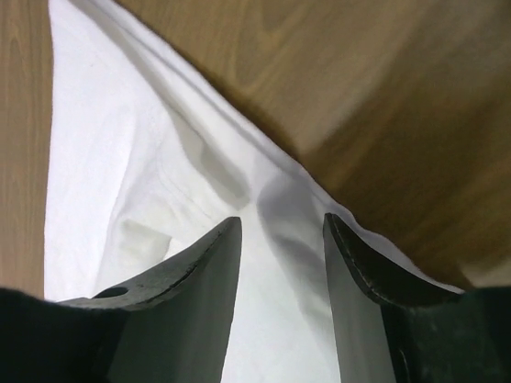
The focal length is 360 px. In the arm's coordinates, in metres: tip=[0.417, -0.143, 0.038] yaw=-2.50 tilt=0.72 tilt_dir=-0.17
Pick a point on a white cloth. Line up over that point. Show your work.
White cloth: at (156, 160)
Spot straight below the gripper: (293, 215)
Error right in the picture: about -0.079 m
Error up in the picture: about 0.013 m
Picture right, in the arm's axes = (cos(yaw), sin(yaw)) = (cos(-2.50), sin(-2.50)) = (-0.801, -0.598)
Picture up, in the arm's axes = (-sin(yaw), cos(yaw)) = (0.598, -0.801)
Move = error right * picture right + error up * picture up = -0.079 * (-0.801, -0.598) + 0.013 * (0.598, -0.801) = (0.071, 0.037) m
Goal = tip + move = (0.417, -0.143) + (0.071, 0.037) = (0.488, -0.106) m
Length of the move = sqrt(0.071^2 + 0.037^2) = 0.080 m
Lined up to begin with (within 0.02 m)? 0.080 >= 0.02, so no
